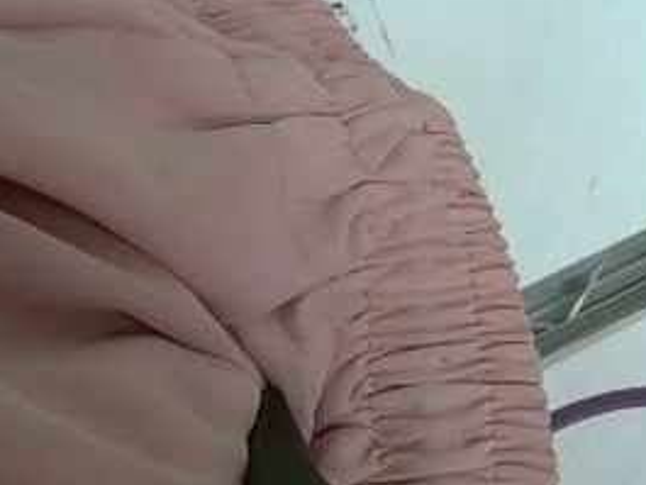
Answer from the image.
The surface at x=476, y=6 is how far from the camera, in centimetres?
30.7 centimetres
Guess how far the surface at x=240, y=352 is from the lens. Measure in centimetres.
14.2 centimetres
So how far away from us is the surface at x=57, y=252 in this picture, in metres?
0.135 metres
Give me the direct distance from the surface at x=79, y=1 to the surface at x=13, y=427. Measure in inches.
3.5 inches
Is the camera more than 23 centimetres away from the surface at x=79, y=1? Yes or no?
No
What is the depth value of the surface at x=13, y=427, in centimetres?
10.6 centimetres
